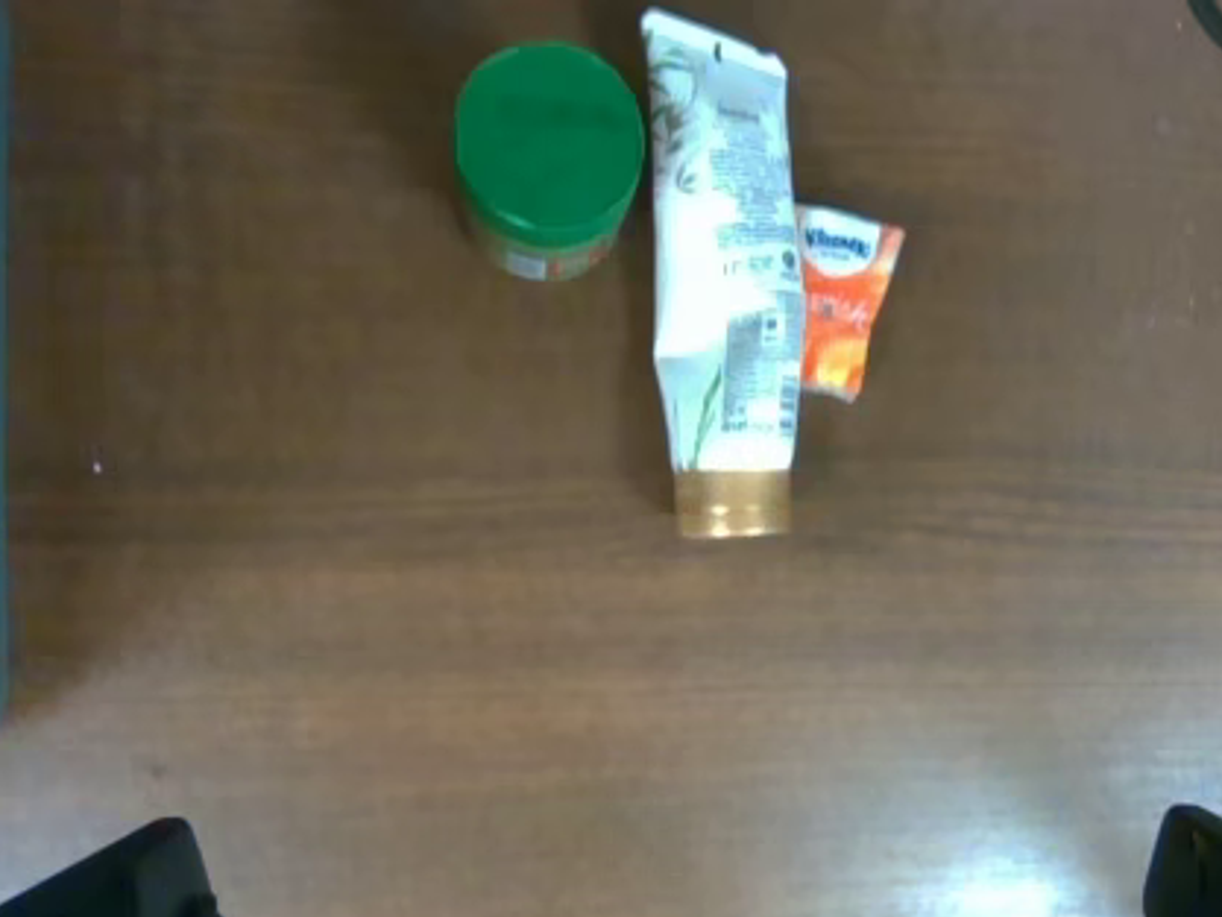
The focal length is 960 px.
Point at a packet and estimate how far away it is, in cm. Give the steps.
Position in the image: (848, 247)
Endpoints: (805, 387), (854, 218)
Size in the image = sqrt((854 - 805)^2 + (387 - 218)^2) = 176 px
Real size ≈ 7.6 cm
Distance from the camera = focal length * real size / size in the image = 960 * 7.6 / 176 = 41.5 cm
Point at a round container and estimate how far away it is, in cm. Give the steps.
Position in the image: (549, 115)
Endpoints: (458, 162), (643, 162)
Size in the image = 643 - 458 = 185 px
Real size ≈ 6.4 cm
Distance from the camera = focal length * real size / size in the image = 960 * 6.4 / 185 = 33.2 cm
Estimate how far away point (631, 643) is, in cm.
42.4
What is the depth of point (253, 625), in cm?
39.8
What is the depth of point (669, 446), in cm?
42.4
